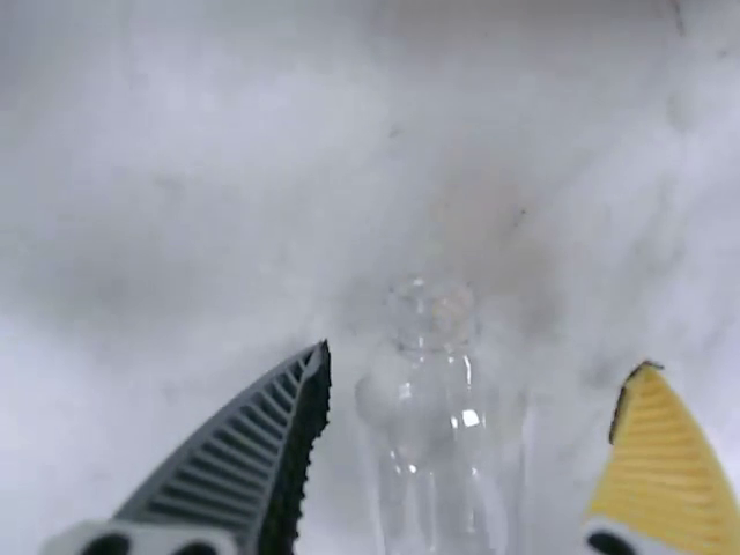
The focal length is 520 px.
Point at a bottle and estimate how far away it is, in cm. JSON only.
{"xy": [422, 398], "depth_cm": 13.3}
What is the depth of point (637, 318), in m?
0.138
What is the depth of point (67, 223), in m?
0.132
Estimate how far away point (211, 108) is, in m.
0.119
